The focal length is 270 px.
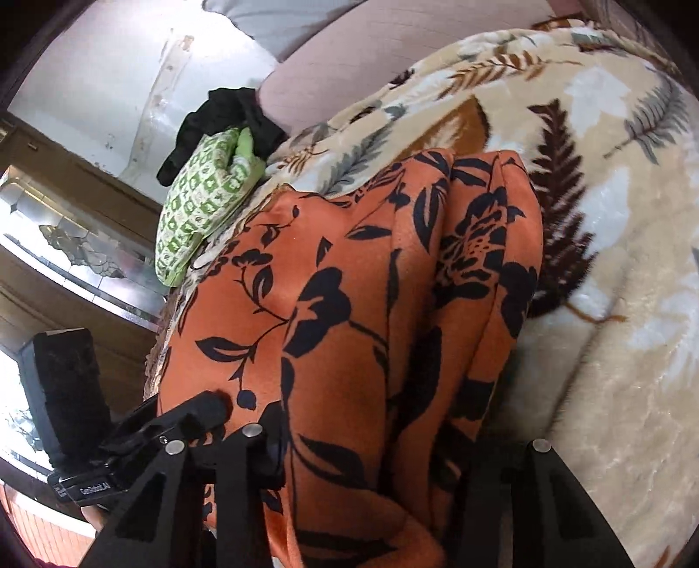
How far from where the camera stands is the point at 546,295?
0.394ft

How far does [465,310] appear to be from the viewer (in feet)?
0.273

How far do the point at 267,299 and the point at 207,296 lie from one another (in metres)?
0.049

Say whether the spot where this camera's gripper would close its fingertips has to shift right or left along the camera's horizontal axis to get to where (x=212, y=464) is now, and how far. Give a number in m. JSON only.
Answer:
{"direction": "left", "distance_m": 0.046}

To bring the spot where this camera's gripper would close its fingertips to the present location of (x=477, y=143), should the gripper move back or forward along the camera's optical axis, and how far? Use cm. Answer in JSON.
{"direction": "forward", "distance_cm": 6.7}

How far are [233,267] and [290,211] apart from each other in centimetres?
6.3

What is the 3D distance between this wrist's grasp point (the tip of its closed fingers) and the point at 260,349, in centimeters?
5.8

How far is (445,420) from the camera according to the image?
0.250 ft

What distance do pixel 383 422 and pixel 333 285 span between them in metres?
0.041

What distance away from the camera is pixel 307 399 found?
65 millimetres

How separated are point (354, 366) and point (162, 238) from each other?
2.599 ft

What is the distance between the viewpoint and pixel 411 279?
0.081 metres

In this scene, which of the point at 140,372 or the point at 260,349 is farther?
the point at 140,372

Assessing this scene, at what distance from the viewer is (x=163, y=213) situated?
58.3 cm

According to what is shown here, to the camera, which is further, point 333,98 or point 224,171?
point 224,171

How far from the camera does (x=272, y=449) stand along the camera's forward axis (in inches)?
2.96

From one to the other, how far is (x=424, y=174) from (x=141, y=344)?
132.0 centimetres

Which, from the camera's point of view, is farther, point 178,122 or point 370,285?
point 178,122

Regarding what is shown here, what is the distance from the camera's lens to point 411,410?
7.4 centimetres

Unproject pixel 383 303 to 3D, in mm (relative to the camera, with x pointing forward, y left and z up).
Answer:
(76, -8, 1)

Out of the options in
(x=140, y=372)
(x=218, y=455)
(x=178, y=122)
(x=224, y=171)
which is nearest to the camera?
(x=218, y=455)

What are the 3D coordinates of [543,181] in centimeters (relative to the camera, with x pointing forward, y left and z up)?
(14.2, -13.5, 9.1)

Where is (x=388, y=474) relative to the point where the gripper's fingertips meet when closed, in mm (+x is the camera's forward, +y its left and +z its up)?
(-61, -9, -13)

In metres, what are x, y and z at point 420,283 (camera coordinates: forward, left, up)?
(0.083, -0.021, 0.008)

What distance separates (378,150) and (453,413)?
12.63 inches

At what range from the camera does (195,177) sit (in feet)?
1.633

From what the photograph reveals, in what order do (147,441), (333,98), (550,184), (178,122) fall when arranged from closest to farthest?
(147,441)
(550,184)
(333,98)
(178,122)
